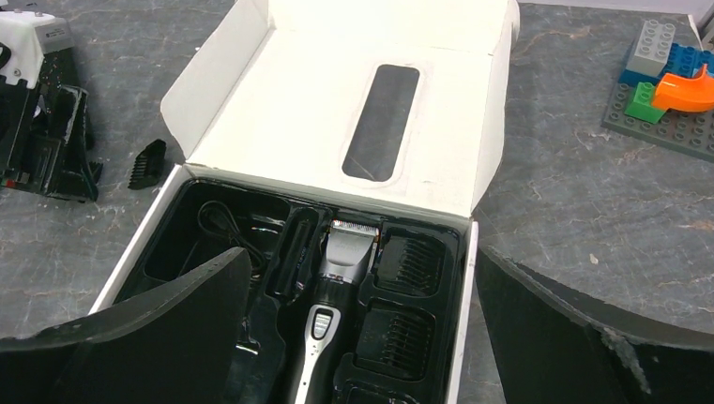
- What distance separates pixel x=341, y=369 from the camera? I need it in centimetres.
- The depth is 28.2 cm.
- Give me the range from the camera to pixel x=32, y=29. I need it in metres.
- The camera is 0.346 m from pixel x=32, y=29.
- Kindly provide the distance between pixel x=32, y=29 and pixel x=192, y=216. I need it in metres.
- Roughly 0.202 m.
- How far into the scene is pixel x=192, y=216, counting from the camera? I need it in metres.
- 0.377 m, roughly.
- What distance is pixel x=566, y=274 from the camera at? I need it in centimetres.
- 35.4 cm from the camera.
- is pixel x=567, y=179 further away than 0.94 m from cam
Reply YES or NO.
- NO
